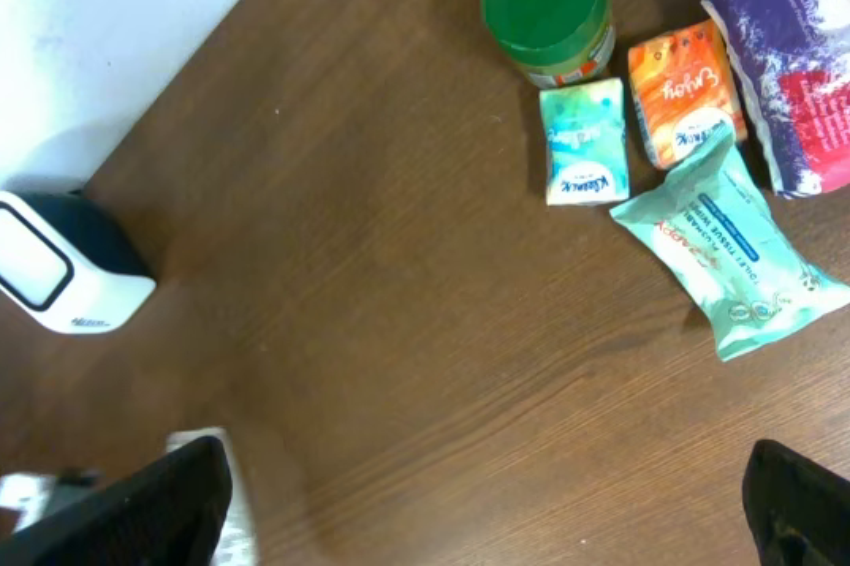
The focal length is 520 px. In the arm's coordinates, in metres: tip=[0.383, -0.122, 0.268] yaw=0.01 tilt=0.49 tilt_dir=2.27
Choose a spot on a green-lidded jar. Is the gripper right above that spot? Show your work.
Green-lidded jar: at (554, 33)
Going straight down, the gripper lands at: (611, 311)
Gap right in the image ≈ -0.023 m
Gap up in the image ≈ 0.155 m
Image right, in the arm's axes = (cos(yaw), sin(yaw)) = (cos(0.01), sin(0.01)) = (1.000, 0.010)
Image up, in the arm's axes = (-sin(yaw), cos(yaw)) = (-0.010, 1.000)
Move = gap right × image right + gap up × image up = -0.023 × (1.000, 0.010) + 0.155 × (-0.010, 1.000) = (-0.025, 0.155) m
New position = tip + move = (0.383, -0.122) + (-0.025, 0.155) = (0.358, 0.033) m
Distance to move = √((-0.025)² + 0.155²) = 0.157 m
Lined up (within 0.02 m)? 0.157 ≥ 0.02, so no
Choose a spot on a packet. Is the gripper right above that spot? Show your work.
Packet: at (762, 291)
Going straight down, the gripper lands at: (611, 311)
Gap right in the image ≈ 0.087 m
Gap up in the image ≈ 0.018 m
Image right, in the arm's axes = (cos(yaw), sin(yaw)) = (cos(0.01), sin(0.01)) = (1.000, 0.010)
Image up, in the arm's axes = (-sin(yaw), cos(yaw)) = (-0.010, 1.000)
Move = gap right × image right + gap up × image up = 0.087 × (1.000, 0.010) + 0.018 × (-0.010, 1.000) = (0.087, 0.019) m
New position = tip + move = (0.383, -0.122) + (0.087, 0.019) = (0.470, -0.103) m
Distance to move = √(0.087² + 0.019²) = 0.089 m
Lined up (within 0.02 m)? 0.089 ≥ 0.02, so no
